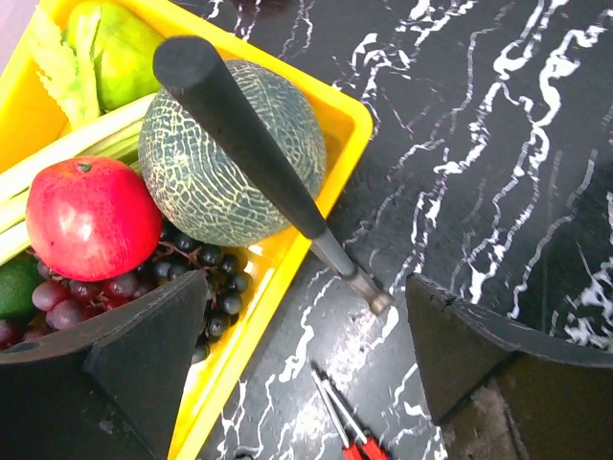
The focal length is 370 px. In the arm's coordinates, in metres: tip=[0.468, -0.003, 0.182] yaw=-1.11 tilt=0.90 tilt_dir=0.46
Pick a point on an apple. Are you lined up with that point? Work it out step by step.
Apple: at (91, 216)
Spot straight below the gripper: (304, 263)
Offset right in the image ≈ -0.122 m
Offset up in the image ≈ 0.031 m
Image right, in the arm's axes = (cos(yaw), sin(yaw)) = (cos(-1.11), sin(-1.11)) = (0.445, -0.896)
Image up, in the arm's axes = (-sin(yaw), cos(yaw)) = (0.896, 0.445)
Move = offset right * image right + offset up * image up = -0.122 * (0.445, -0.896) + 0.031 * (0.896, 0.445) = (-0.027, 0.123) m
New position = tip + move = (0.468, -0.003) + (-0.027, 0.123) = (0.441, 0.120) m
Distance to move = sqrt((-0.027)^2 + 0.123^2) = 0.126 m
Lined up (within 0.02 m)? 0.126 >= 0.02, so no
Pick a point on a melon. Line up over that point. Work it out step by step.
Melon: at (192, 182)
Spot straight below the gripper: (304, 263)
Offset right in the image ≈ -0.060 m
Offset up in the image ≈ 0.048 m
Image right, in the arm's axes = (cos(yaw), sin(yaw)) = (cos(-1.11), sin(-1.11)) = (0.445, -0.896)
Image up, in the arm's axes = (-sin(yaw), cos(yaw)) = (0.896, 0.445)
Move = offset right * image right + offset up * image up = -0.060 * (0.445, -0.896) + 0.048 * (0.896, 0.445) = (0.016, 0.075) m
New position = tip + move = (0.468, -0.003) + (0.016, 0.075) = (0.484, 0.072) m
Distance to move = sqrt(0.016^2 + 0.075^2) = 0.077 m
Lined up to begin with (within 0.02 m)? 0.077 >= 0.02, so no
